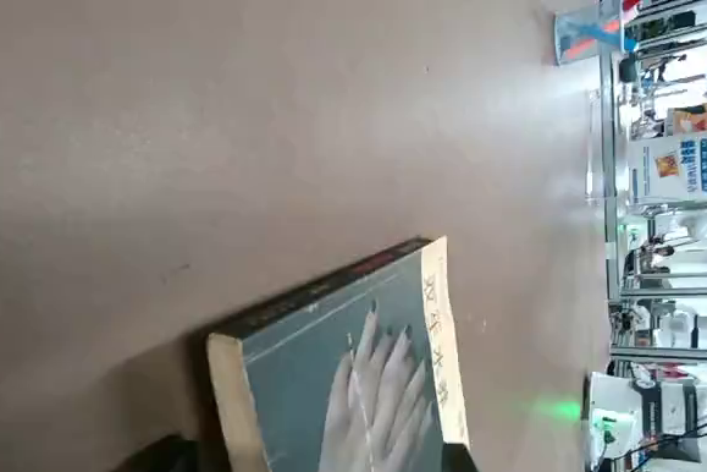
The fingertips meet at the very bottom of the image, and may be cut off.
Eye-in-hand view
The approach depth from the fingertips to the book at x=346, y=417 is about 0.03 m.
